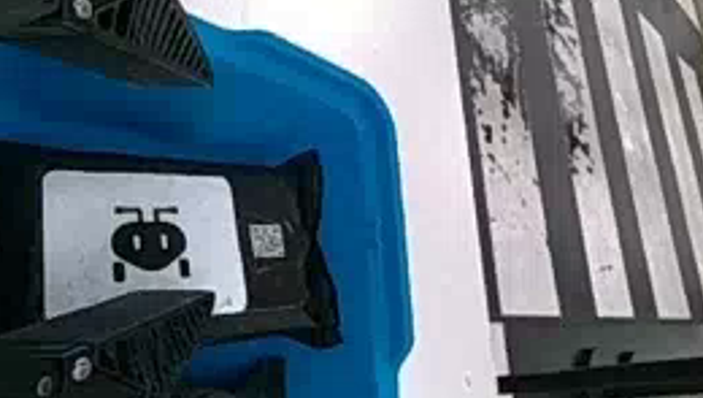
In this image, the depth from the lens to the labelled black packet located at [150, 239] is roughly 8 in.
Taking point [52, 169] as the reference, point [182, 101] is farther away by 2 in.
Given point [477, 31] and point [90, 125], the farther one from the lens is point [477, 31].
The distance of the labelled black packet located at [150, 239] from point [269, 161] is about 3 in.
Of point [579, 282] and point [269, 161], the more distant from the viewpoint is point [579, 282].
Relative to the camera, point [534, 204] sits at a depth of 85 in.
